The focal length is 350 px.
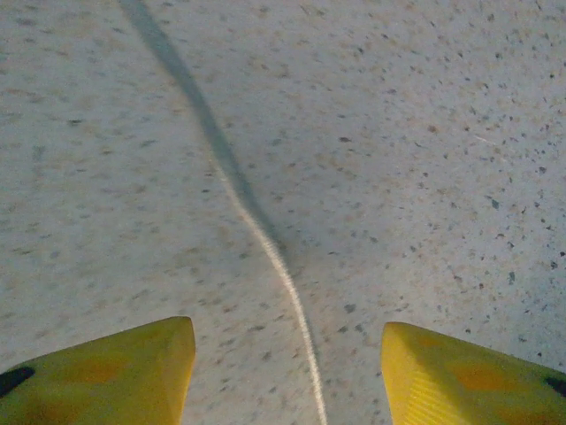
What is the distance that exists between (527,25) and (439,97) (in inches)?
2.24

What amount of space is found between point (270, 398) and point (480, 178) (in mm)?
128

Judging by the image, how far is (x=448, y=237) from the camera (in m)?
0.146

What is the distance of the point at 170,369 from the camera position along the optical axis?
0.078m

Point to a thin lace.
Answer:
(265, 243)

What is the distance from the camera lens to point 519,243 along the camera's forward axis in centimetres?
14.8

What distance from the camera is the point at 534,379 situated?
62 millimetres

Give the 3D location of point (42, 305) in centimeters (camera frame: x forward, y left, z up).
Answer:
(13.1, 9.2, -3.6)

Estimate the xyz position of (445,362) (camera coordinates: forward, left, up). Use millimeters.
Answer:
(69, -33, -30)

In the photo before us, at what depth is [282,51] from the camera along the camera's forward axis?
147 millimetres

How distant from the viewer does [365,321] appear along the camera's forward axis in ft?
0.459

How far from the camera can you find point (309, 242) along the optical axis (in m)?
0.141

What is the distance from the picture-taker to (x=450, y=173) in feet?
0.487

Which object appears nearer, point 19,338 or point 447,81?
point 19,338

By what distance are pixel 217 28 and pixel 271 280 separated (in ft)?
0.354

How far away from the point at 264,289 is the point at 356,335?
1.64 inches
